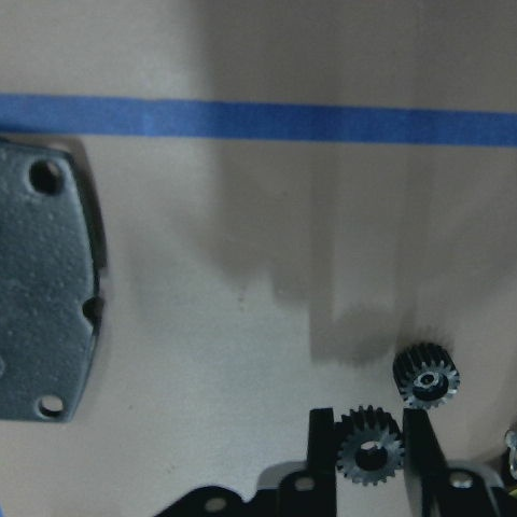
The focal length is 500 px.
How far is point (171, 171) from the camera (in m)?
0.139
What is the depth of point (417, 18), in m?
0.130
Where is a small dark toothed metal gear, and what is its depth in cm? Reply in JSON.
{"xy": [425, 374], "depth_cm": 17.6}
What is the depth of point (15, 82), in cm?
12.4
